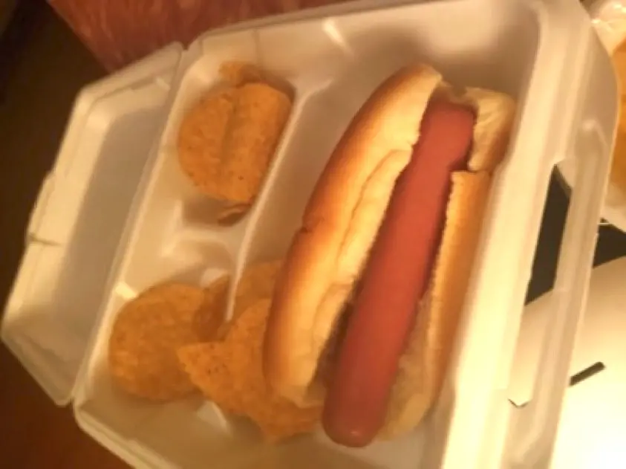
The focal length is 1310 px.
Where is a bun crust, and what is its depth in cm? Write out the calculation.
Position in the image: (356, 234)
Endpoints: (314, 403), (439, 73)
Apparent span = sqrt((439 - 314)^2 + (403 - 73)^2) = 353 px
Actual span ≈ 13.7 cm
Depth = focal length * actual span / apparent span = 1310 * 13.7 / 353 = 50.8 cm
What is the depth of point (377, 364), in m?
0.488
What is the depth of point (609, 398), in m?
0.585
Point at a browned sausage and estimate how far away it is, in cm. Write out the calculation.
Position in the image: (396, 279)
Endpoints: (340, 442), (453, 106)
Apparent span = sqrt((453 - 340)^2 + (442 - 106)^2) = 354 px
Actual span ≈ 13.4 cm
Depth = focal length * actual span / apparent span = 1310 * 13.4 / 354 = 49.6 cm
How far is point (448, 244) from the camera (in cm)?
49.1
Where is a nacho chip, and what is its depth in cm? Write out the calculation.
Position in the image: (247, 377)
Endpoints: (219, 342), (292, 435)
Apparent span = sqrt((292 - 219)^2 + (435 - 342)^2) = 118 px
Actual span ≈ 5.0 cm
Depth = focal length * actual span / apparent span = 1310 * 5.0 / 118 = 55.5 cm
